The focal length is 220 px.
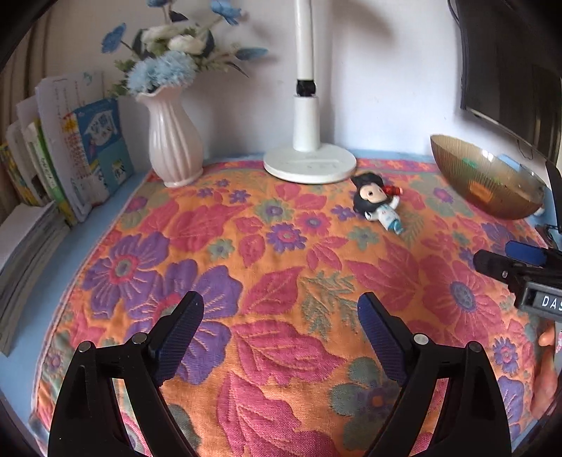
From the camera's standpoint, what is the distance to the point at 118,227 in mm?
238

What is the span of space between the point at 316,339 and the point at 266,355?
0.116ft

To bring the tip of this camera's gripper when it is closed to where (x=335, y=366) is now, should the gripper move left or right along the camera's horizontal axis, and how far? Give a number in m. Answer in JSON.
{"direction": "right", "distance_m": 0.037}

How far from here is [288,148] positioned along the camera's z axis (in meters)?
0.368

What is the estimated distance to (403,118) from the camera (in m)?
0.388

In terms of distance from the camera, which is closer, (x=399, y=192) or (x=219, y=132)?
(x=399, y=192)

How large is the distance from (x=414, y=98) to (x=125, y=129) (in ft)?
2.223

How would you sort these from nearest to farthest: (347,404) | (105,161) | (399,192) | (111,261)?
1. (347,404)
2. (111,261)
3. (399,192)
4. (105,161)

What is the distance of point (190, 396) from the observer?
0.325 ft

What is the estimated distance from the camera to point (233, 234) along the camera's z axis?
0.220m

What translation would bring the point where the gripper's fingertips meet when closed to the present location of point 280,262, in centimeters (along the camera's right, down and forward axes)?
(0.2, -1.0, 5.8)

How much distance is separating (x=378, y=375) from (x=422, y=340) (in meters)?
0.066

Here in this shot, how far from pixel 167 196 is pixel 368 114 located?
0.428 m

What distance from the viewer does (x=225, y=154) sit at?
0.441 metres

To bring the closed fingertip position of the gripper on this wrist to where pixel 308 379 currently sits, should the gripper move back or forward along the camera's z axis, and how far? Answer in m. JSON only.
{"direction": "back", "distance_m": 0.019}

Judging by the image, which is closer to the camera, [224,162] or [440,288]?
[440,288]

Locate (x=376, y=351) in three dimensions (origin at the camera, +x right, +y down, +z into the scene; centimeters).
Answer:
(4.5, 5.3, 8.0)

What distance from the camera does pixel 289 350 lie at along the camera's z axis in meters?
0.128

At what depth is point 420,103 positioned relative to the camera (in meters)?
0.356

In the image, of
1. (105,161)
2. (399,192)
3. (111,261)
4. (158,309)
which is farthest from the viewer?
(105,161)

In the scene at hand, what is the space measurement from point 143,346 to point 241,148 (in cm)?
43.9

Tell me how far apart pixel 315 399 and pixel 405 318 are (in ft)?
0.293

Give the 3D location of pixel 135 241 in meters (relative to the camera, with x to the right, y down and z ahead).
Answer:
(-0.167, 0.008, 0.214)

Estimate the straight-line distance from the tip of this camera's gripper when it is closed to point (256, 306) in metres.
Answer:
0.035

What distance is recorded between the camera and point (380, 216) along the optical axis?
0.208 meters

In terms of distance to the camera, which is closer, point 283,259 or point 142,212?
point 283,259

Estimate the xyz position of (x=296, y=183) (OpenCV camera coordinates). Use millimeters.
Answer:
(26, -73, 300)
